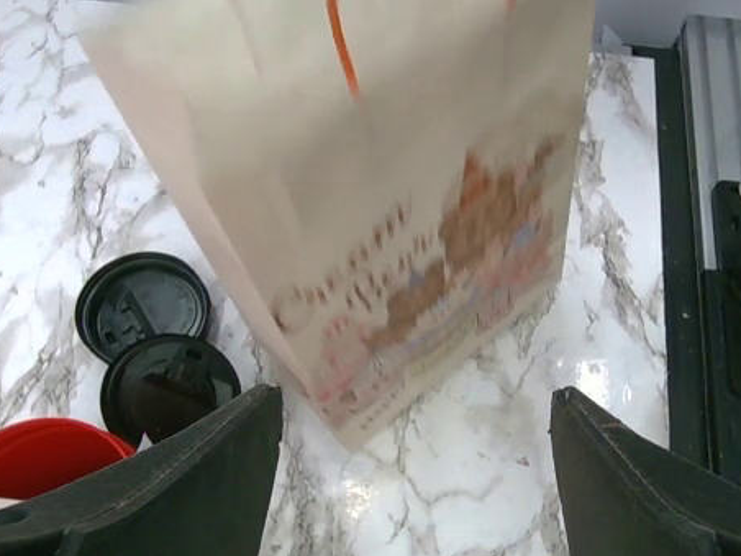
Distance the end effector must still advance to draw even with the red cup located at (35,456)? 7.8cm along the approach axis.
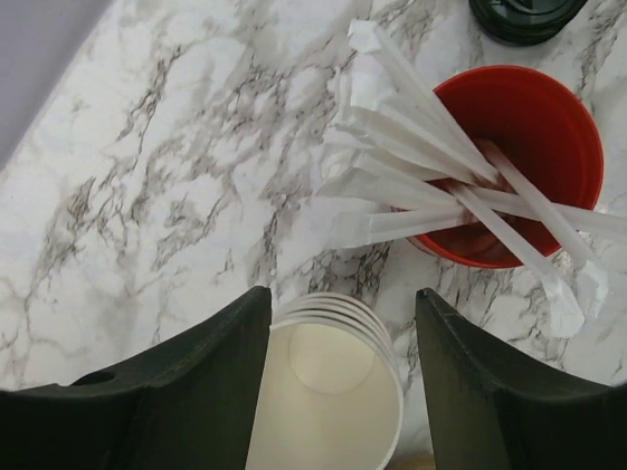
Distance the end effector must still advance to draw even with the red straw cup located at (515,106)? 14.4cm along the approach axis.
